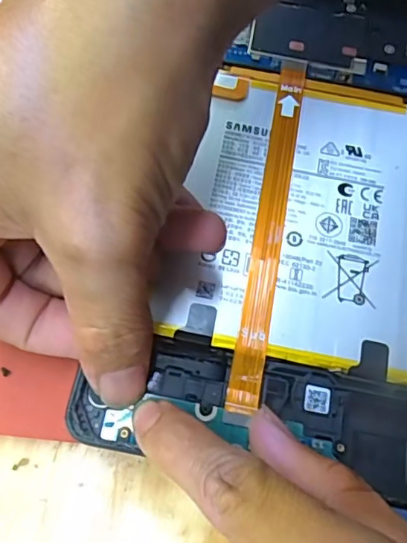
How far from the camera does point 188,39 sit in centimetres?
11.7

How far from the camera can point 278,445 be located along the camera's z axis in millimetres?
150

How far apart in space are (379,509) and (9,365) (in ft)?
0.387

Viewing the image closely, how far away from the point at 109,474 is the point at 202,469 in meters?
0.049

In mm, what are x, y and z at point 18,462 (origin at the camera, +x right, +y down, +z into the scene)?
(-59, 60, 172)

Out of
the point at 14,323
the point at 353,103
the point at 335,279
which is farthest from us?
the point at 353,103

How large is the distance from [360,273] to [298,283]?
0.074ft

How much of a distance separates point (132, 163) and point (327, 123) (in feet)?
0.394

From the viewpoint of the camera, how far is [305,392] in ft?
0.579

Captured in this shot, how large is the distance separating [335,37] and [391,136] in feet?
0.172

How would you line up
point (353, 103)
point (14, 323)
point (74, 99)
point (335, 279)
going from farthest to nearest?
point (353, 103) → point (335, 279) → point (14, 323) → point (74, 99)

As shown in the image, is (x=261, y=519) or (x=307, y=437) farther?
(x=307, y=437)

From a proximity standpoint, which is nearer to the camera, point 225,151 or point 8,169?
point 8,169

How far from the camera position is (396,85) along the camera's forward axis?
0.733ft

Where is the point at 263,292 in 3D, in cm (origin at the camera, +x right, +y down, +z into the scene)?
(2.0, 0.7, 18.5)

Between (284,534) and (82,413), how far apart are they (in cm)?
7.7

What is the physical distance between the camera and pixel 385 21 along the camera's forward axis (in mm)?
234

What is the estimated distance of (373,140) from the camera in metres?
0.212

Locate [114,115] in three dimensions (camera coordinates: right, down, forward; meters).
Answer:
(-0.019, -0.033, 0.115)

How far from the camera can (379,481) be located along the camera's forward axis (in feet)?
0.546

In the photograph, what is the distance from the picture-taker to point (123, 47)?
0.366 ft

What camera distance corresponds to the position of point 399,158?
0.209m
